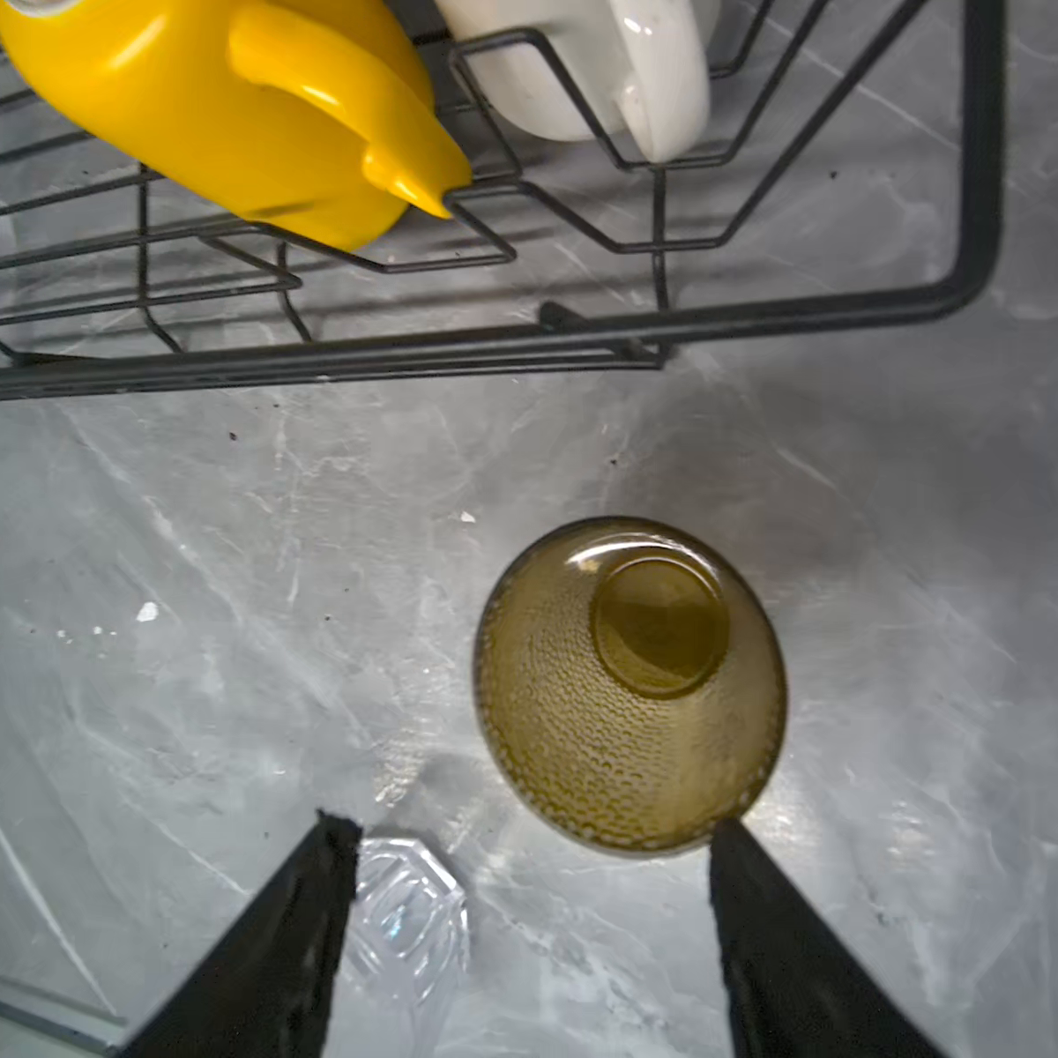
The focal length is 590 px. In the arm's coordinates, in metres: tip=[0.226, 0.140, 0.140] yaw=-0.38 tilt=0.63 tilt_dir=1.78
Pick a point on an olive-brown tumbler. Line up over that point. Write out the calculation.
Olive-brown tumbler: pixel (631, 681)
Spot straight below the gripper: (593, 749)
Gap right in the image ~ 0.009 m
Gap up in the image ~ 0.014 m
Image right, in the arm's axes = (cos(yaw), sin(yaw)) = (cos(-0.38), sin(-0.38)) = (0.929, -0.371)
Image up, in the arm's axes = (-sin(yaw), cos(yaw)) = (0.371, 0.929)
Move = gap right * image right + gap up * image up = 0.009 * (0.929, -0.371) + 0.014 * (0.371, 0.929) = (0.014, 0.010) m
Target = tip + move = (0.226, 0.140) + (0.014, 0.010) = (0.240, 0.150) m
Distance to move = sqrt(0.014**2 + 0.010**2) = 0.017 m
Lined up before moving (within 0.02 m)? 0.017 < 0.02, so yes
